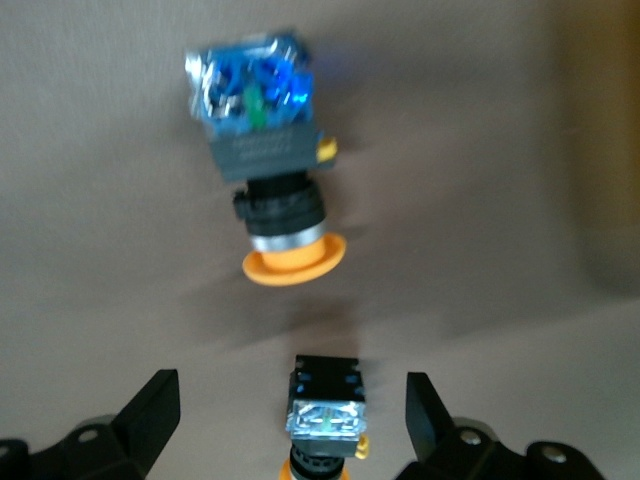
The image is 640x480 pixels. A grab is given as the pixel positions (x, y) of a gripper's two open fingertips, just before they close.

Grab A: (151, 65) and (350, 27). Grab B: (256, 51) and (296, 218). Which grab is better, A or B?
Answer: A

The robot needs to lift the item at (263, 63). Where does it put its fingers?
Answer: [[202, 171], [365, 139]]

